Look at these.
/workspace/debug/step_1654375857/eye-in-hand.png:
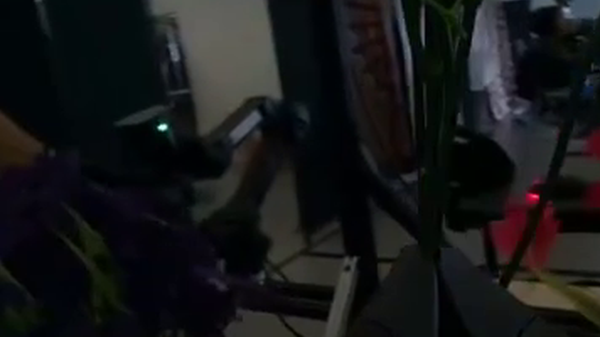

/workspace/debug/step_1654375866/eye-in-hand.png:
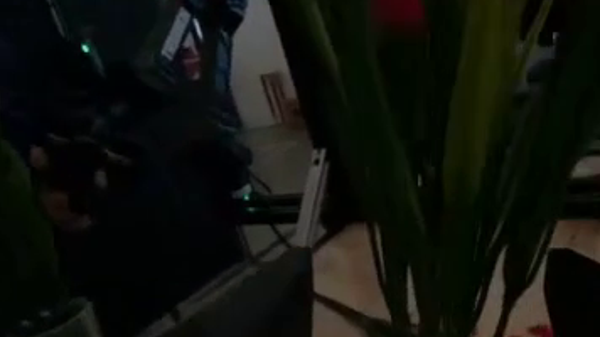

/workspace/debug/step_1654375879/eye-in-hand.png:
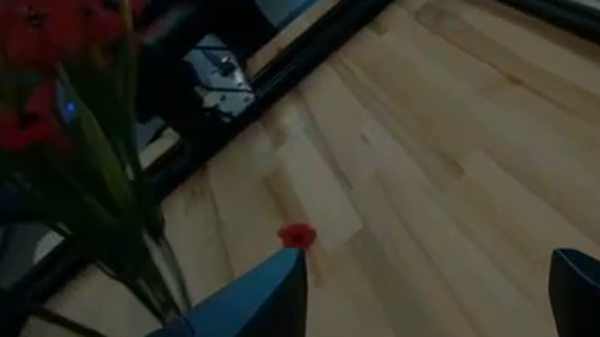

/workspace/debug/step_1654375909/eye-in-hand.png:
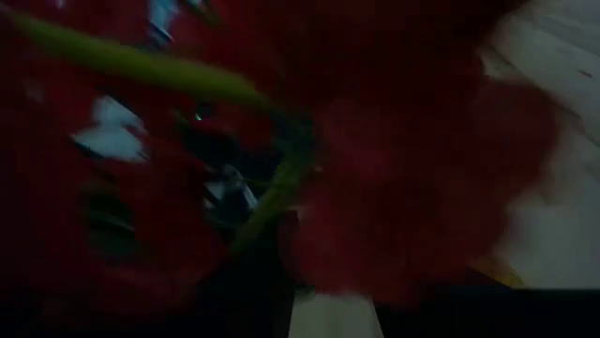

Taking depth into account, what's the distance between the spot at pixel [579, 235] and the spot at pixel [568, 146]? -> 0.10 metres
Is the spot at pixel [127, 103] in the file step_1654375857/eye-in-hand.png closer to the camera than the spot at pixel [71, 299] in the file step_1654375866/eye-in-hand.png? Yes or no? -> no
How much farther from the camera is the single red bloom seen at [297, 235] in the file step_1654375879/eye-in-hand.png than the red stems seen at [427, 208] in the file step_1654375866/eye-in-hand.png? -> 0.41 metres
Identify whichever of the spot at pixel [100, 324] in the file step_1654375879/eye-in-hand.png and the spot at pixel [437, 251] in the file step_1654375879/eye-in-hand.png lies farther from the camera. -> the spot at pixel [100, 324] in the file step_1654375879/eye-in-hand.png
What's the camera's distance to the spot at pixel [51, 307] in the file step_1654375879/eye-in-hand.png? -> 0.78 metres
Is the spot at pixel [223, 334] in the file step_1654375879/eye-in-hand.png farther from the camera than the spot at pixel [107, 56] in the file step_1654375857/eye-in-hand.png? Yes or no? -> no
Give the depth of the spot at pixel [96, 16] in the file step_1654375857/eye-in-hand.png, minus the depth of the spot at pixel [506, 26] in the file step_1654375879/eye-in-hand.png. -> 1.93 metres
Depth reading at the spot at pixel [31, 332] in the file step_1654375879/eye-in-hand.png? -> 0.76 metres
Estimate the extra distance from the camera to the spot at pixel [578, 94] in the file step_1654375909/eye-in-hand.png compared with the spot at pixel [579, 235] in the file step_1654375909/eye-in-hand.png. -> 0.07 metres
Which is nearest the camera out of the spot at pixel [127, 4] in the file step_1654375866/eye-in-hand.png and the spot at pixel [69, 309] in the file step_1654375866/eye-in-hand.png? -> the spot at pixel [69, 309] in the file step_1654375866/eye-in-hand.png
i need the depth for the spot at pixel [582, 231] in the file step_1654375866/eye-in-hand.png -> 0.51 metres
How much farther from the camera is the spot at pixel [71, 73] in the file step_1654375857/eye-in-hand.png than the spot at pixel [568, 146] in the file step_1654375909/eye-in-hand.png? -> 2.06 metres
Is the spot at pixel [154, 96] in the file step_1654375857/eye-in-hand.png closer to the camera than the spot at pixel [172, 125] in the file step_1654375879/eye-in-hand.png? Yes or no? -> no
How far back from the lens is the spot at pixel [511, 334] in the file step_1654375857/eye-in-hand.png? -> 0.07 metres
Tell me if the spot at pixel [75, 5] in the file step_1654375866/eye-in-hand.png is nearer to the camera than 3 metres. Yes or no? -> yes
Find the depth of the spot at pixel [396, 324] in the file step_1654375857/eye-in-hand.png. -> 0.07 metres
